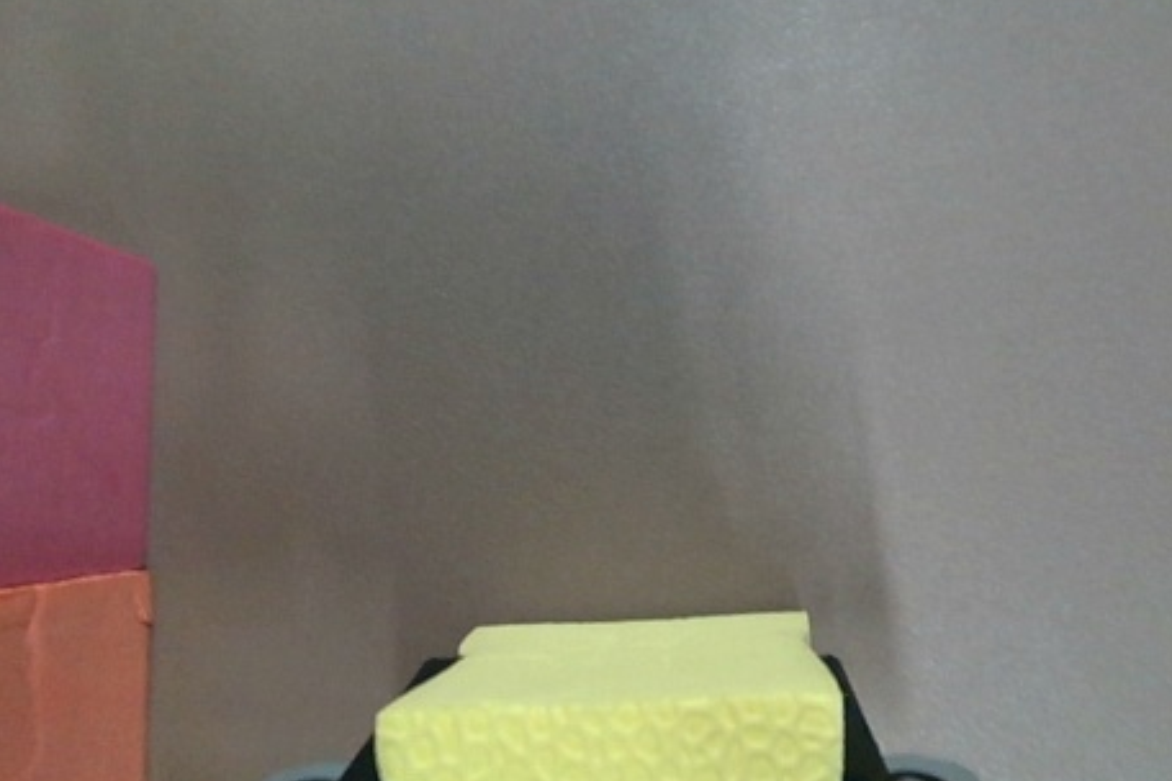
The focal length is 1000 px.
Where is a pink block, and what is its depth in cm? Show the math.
Position in the image: (11, 324)
Edge pixels: (12, 211), (12, 584)
Apparent span = 584 − 211 = 373 px
Actual span ≈ 6.0 cm
Distance = focal length × actual span / apparent span = 1000 × 6.0 / 373 = 16.1 cm
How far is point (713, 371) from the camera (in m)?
0.190
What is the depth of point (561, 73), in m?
0.201
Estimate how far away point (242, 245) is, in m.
0.196
